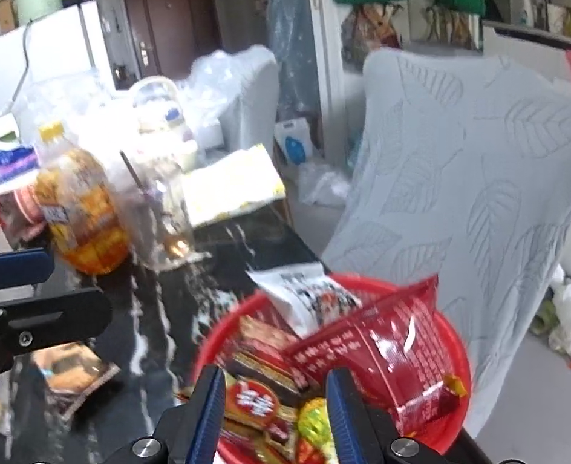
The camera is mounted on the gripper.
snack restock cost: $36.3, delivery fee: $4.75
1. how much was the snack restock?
$36.3
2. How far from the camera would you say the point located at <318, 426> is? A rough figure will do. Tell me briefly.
The camera is 168 mm from the point located at <318, 426>.
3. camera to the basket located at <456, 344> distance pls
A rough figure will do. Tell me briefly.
218 mm from the camera.
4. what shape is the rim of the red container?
Round
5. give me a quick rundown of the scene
A red container full of packaged snacks sits on a dark table, with a bottle of amber liquid and a clear glass jar further back. Fabric-covered chairs stand around the table. The room behind is cluttered with plastic bags and has a brown door.
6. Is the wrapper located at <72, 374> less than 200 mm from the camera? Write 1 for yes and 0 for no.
0
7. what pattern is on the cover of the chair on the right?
Large leaf outlines
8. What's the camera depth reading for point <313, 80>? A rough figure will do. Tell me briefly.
1996 mm, roughly.
